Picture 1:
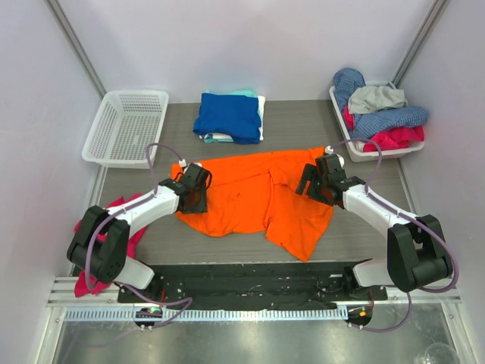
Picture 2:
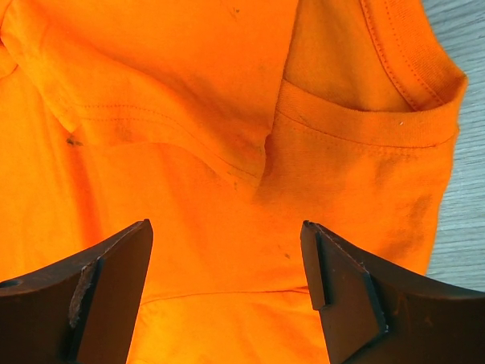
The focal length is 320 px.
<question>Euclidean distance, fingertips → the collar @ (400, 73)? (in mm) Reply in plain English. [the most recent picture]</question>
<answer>About 109 millimetres.</answer>
